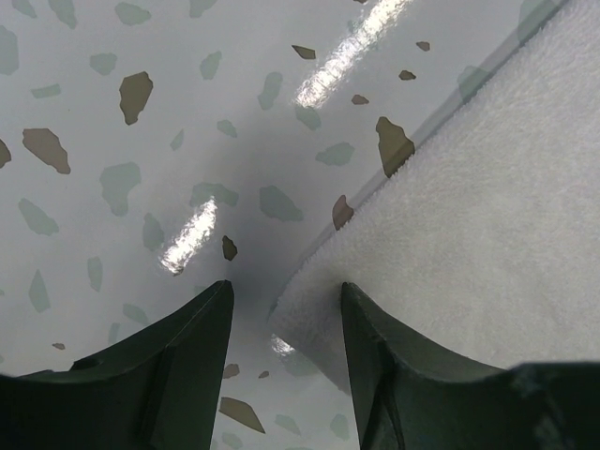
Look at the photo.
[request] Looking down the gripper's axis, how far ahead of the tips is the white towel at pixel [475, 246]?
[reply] 0.6 inches or so.
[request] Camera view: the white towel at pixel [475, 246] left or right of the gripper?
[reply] Pretty sure it's right.
